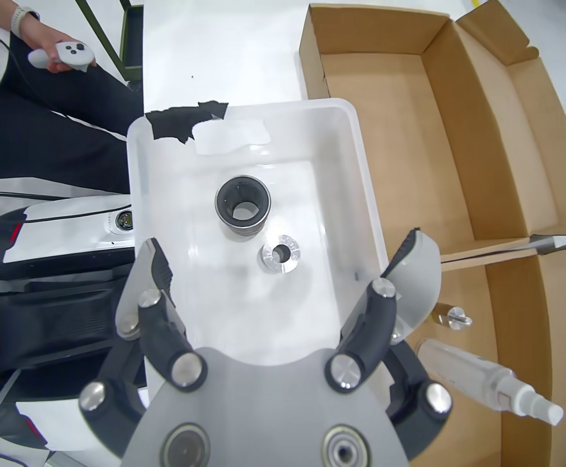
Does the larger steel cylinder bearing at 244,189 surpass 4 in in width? no
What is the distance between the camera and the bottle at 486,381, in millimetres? Around 165 mm.
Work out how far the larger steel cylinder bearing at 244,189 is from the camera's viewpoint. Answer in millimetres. 210 mm or so.
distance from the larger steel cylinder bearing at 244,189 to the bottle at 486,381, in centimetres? Roughly 28.4 cm.
